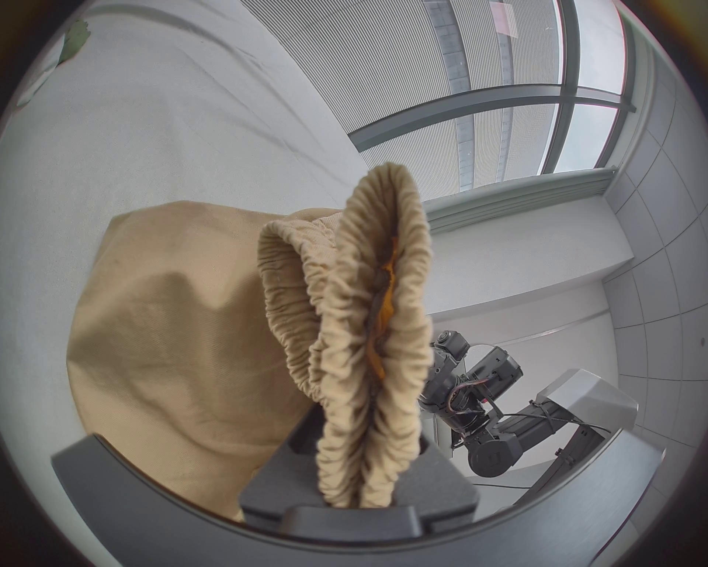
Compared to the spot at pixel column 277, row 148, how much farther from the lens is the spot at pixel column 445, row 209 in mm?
About 1136mm.
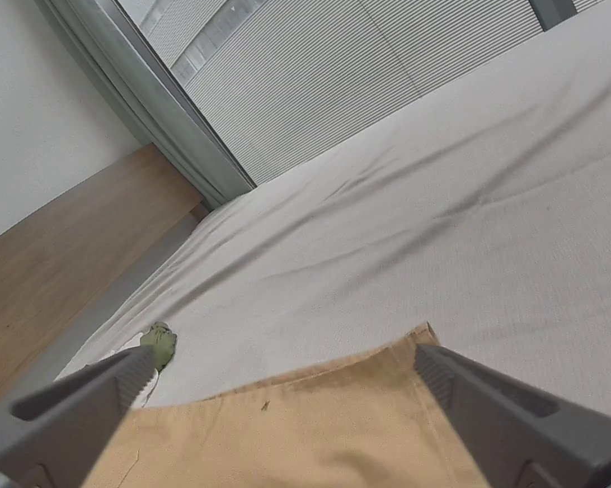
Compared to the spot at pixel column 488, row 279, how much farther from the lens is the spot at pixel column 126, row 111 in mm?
About 934mm.
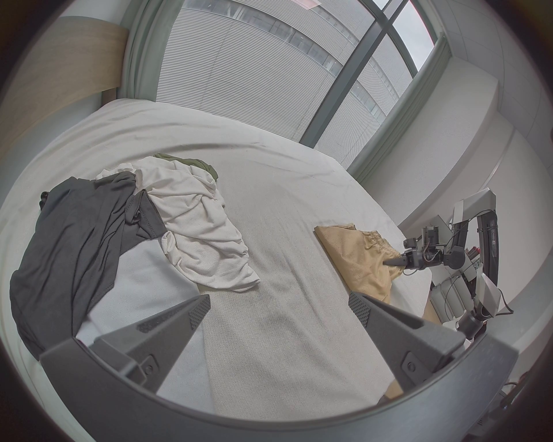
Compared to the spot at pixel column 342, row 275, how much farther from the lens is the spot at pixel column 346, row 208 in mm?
About 296mm.
